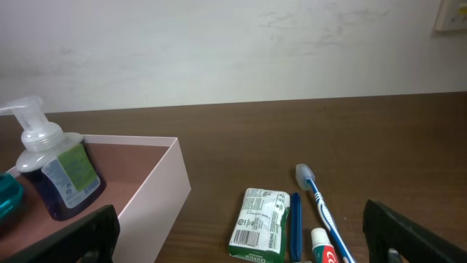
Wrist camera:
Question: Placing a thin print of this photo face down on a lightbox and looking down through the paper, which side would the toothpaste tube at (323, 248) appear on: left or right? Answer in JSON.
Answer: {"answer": "left"}

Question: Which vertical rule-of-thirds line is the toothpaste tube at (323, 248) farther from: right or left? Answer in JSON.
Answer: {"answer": "left"}

